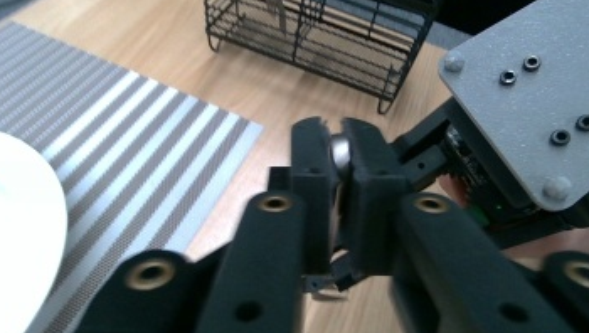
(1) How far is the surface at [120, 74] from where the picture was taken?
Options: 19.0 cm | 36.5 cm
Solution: 36.5 cm
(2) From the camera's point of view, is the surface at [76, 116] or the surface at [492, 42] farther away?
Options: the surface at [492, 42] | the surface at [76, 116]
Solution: the surface at [76, 116]
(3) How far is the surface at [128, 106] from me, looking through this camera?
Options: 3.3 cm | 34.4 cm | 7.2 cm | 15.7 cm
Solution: 34.4 cm
